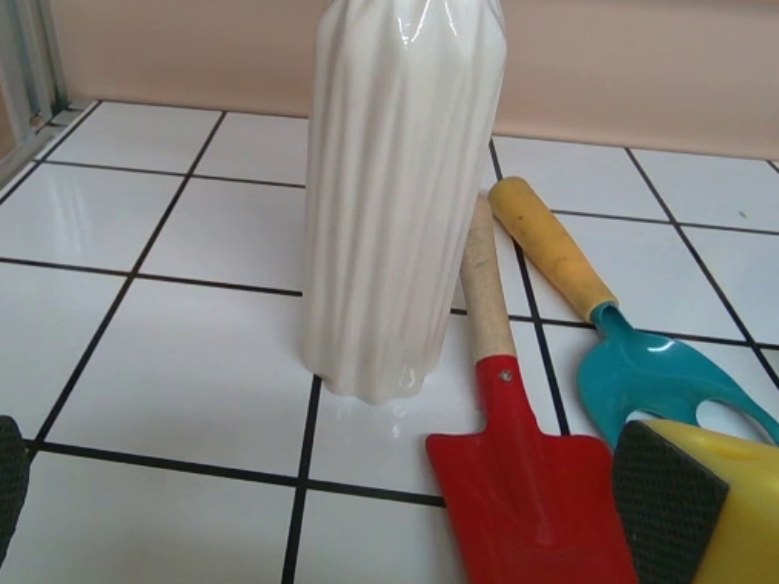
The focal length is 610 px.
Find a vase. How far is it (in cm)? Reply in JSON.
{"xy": [411, 34], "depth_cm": 16.2}
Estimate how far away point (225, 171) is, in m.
0.39
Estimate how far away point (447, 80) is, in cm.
16.7
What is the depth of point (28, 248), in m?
0.32
